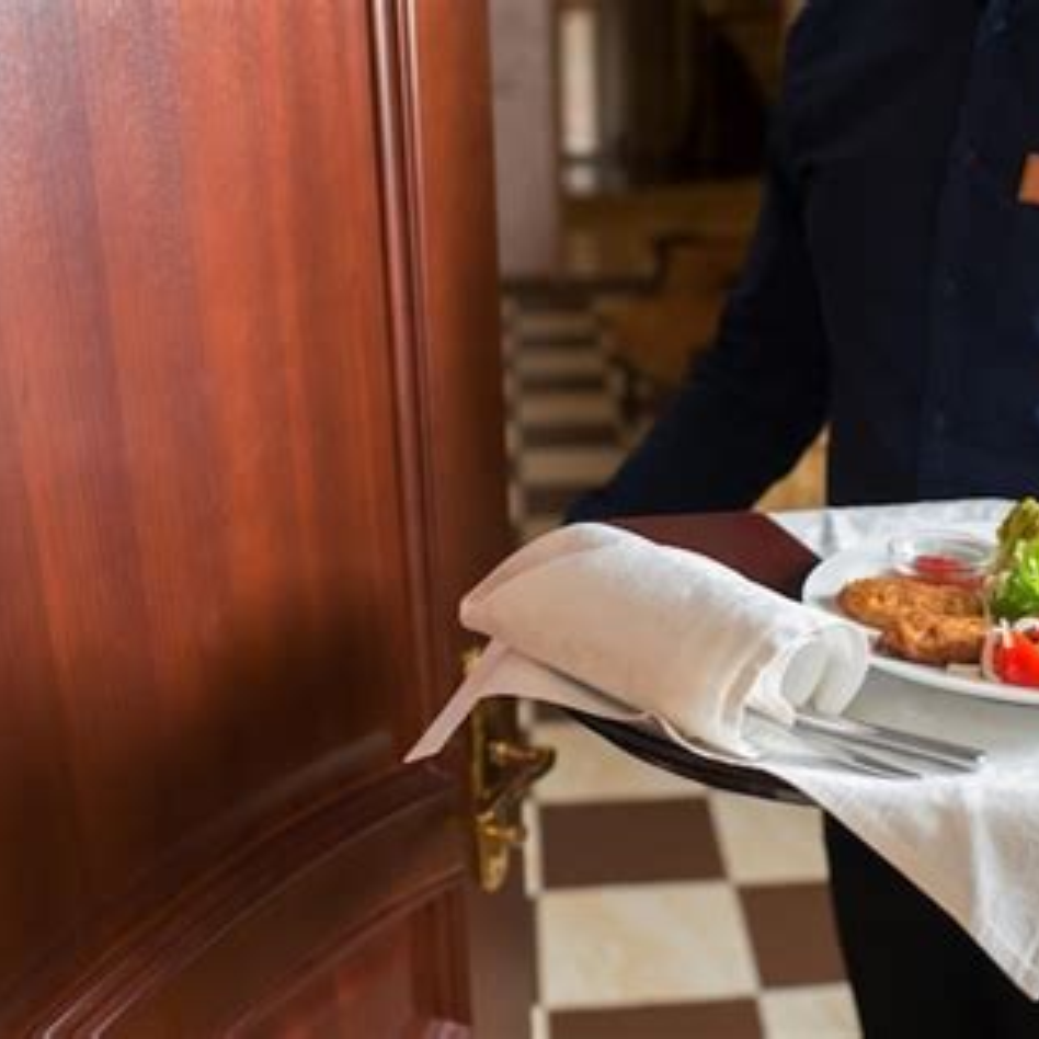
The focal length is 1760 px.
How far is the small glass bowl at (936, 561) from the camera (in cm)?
88.6
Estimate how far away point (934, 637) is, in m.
0.791
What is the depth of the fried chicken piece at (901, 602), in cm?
82.4
